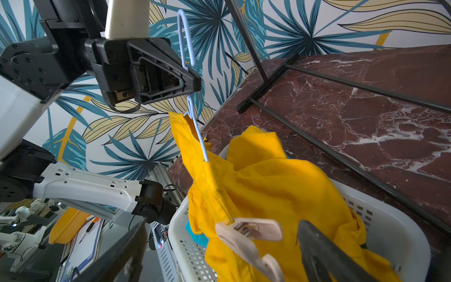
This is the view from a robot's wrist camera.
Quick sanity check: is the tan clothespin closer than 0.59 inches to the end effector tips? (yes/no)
No
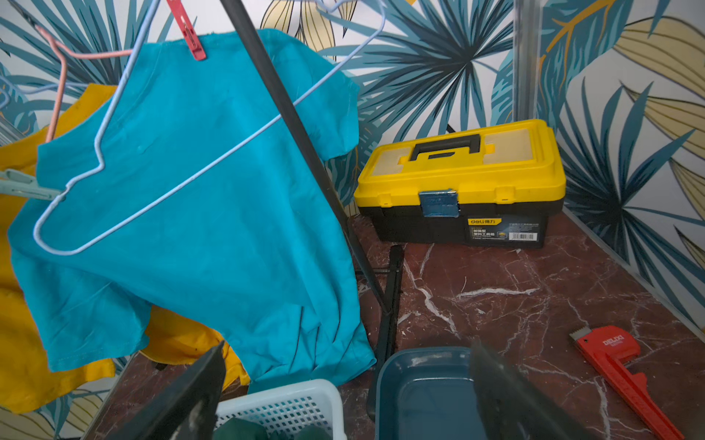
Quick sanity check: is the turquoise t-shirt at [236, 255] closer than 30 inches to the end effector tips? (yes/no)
Yes
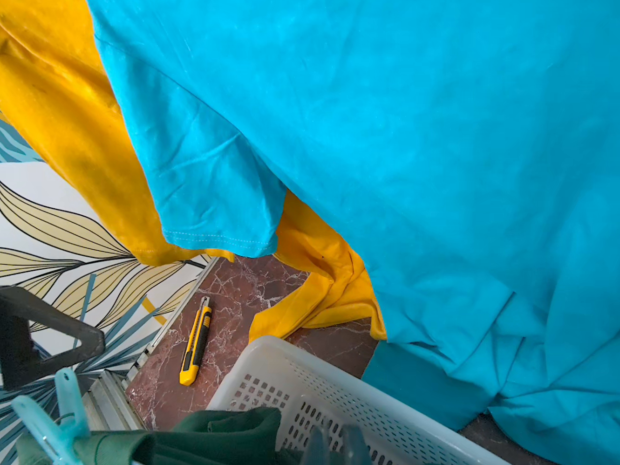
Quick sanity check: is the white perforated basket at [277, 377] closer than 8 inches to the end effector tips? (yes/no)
No
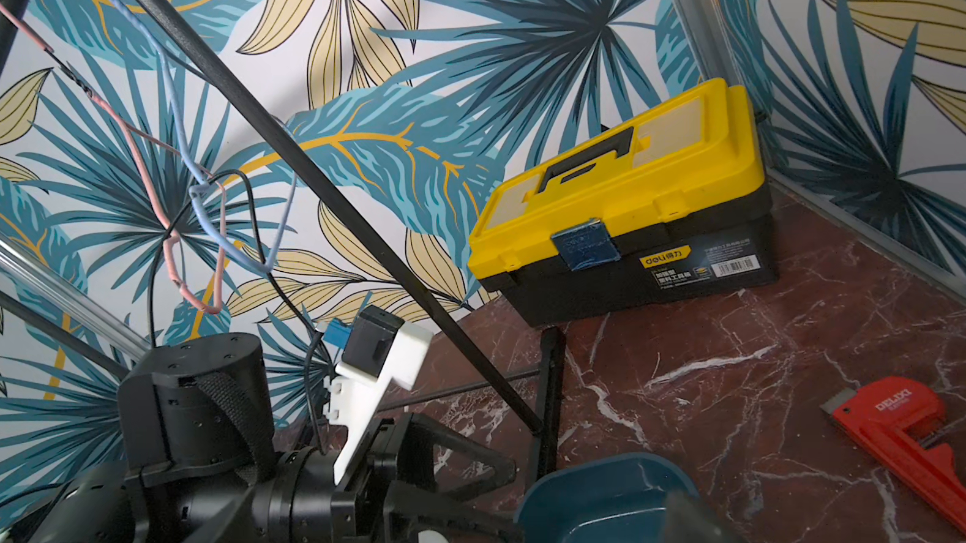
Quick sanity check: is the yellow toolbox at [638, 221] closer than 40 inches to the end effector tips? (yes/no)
Yes
